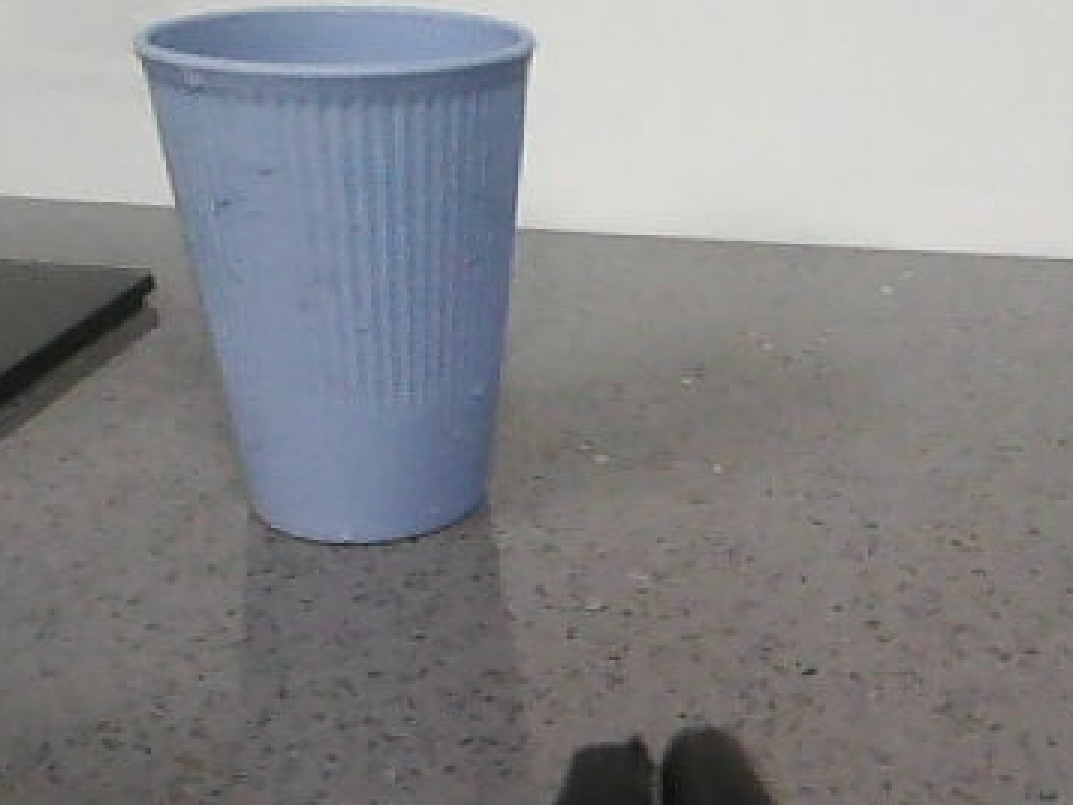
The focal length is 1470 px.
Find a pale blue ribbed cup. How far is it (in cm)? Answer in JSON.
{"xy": [339, 143], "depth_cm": 27.7}
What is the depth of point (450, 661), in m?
0.289
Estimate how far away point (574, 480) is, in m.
0.366
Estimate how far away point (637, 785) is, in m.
0.100
